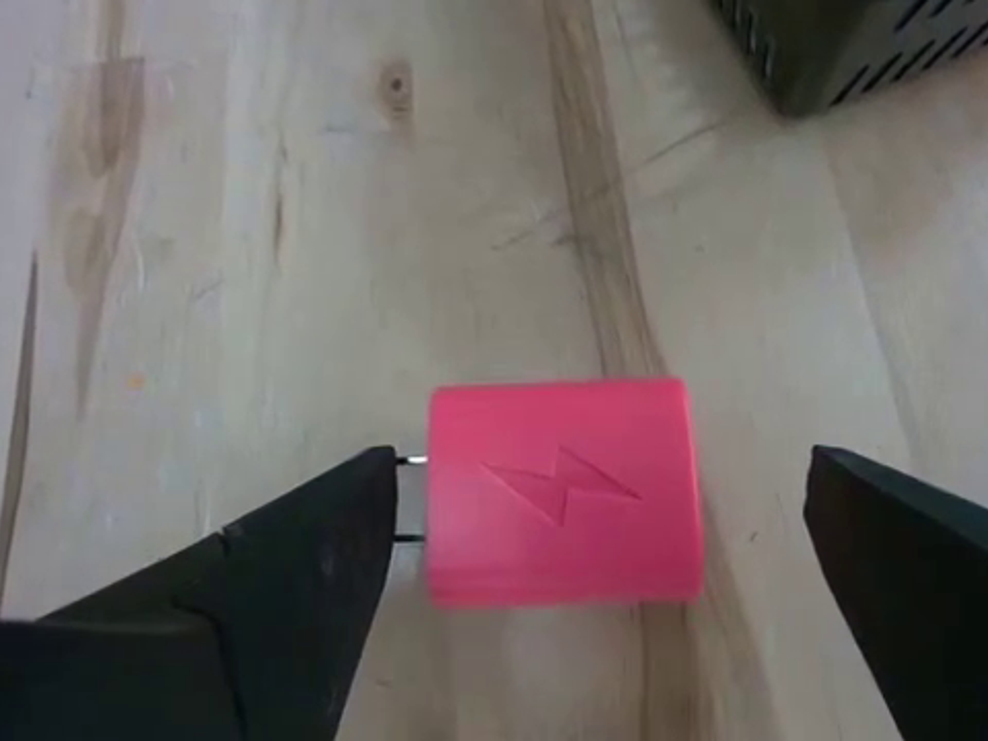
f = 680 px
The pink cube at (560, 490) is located 1.8 centimetres from the end effector's fingertips.
